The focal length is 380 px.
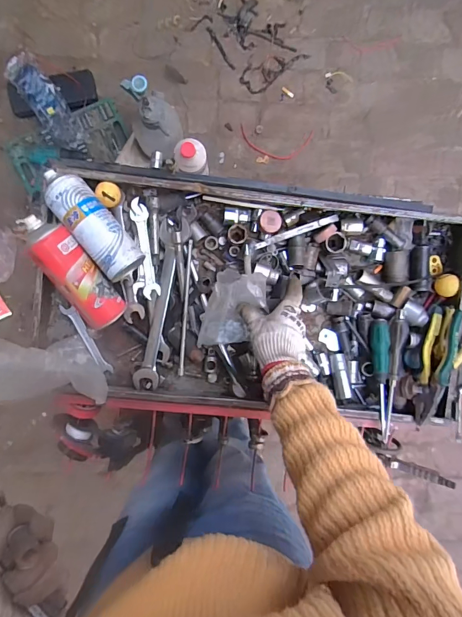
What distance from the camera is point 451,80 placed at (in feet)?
3.983

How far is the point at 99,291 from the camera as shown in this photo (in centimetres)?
57.7

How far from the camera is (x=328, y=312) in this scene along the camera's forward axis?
2.136ft

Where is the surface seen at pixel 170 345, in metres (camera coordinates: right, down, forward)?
(-0.100, 0.061, 0.633)

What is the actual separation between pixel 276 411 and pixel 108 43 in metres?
1.351

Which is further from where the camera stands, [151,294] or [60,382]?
[151,294]

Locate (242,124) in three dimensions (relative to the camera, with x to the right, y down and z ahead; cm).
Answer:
(3.8, -60.8, 126.9)

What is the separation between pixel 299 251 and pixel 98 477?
1.064 metres

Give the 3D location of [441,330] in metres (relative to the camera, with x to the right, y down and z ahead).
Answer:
(0.341, 0.036, 0.616)

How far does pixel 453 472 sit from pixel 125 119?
167.8 centimetres

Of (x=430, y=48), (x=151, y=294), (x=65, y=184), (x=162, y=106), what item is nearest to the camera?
(x=65, y=184)

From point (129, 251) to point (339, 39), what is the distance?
1.142m

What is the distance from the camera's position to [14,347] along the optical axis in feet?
1.636

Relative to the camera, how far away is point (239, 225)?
2.036 ft

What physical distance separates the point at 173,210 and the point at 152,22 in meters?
0.997

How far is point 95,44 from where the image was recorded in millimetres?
1259

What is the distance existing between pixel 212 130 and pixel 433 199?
0.764m

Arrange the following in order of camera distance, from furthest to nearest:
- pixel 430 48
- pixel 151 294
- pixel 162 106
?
pixel 430 48
pixel 162 106
pixel 151 294

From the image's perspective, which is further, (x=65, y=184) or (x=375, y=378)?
(x=375, y=378)

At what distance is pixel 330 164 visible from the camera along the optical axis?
1.265m

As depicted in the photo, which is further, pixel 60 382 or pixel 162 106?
pixel 162 106

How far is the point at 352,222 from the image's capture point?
62.8 cm

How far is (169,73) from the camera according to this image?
123.8 cm
